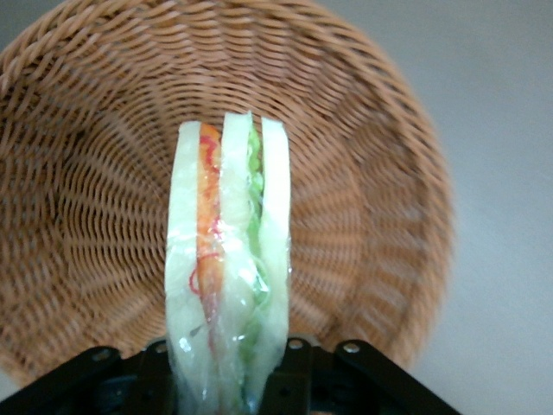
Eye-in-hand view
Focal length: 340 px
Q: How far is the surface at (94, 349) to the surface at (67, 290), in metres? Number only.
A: 0.154
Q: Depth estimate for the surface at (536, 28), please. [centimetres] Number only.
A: 22.4
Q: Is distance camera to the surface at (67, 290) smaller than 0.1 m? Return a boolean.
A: False
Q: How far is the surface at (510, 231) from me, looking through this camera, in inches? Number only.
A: 9.7
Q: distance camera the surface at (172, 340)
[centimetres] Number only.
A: 10.3
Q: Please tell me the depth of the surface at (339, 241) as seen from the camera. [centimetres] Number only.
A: 23.3
